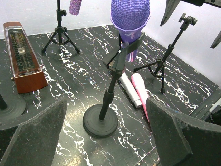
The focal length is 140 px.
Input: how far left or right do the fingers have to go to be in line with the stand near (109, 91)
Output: right 0.6 cm
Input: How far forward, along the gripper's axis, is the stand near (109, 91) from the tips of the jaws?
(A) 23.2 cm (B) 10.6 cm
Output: B
